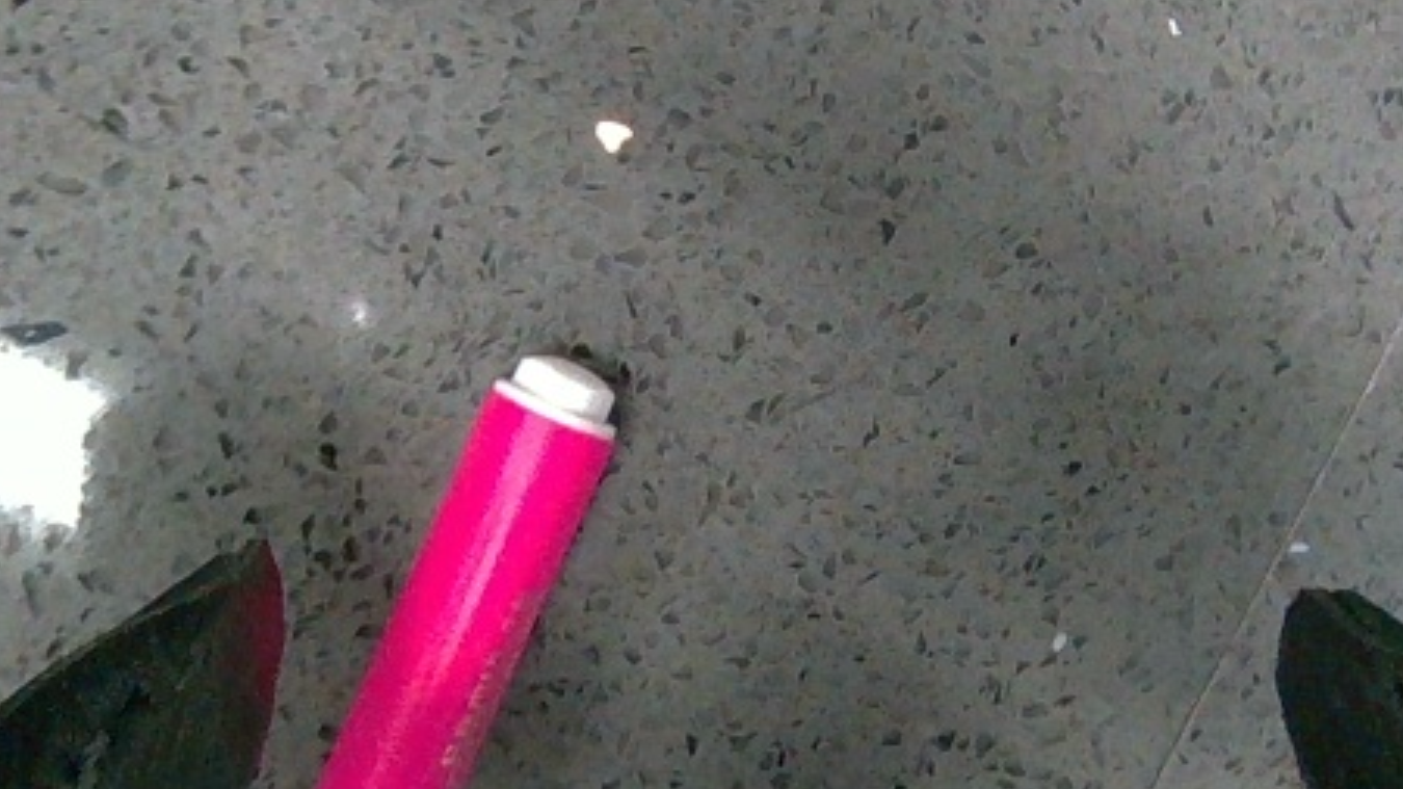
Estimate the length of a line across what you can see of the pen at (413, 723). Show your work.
Real size ~ 1.4 cm
Opposite edges: (357, 698), (477, 751)
Size in the image = sqrt((477 - 357)**2 + (751 - 698)**2) = 131 px
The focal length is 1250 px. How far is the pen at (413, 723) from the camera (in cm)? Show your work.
Distance from the camera = focal length * real size / size in the image = 1250 * 1.4 / 131 = 13.4 cm
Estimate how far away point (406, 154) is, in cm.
13.7
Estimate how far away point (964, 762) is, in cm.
15.5
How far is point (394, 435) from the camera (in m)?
0.137
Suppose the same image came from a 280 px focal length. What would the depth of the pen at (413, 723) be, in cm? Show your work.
Distance from the camera = focal length * real size / size in the image = 280 * 1.4 / 131 = 3.0 cm
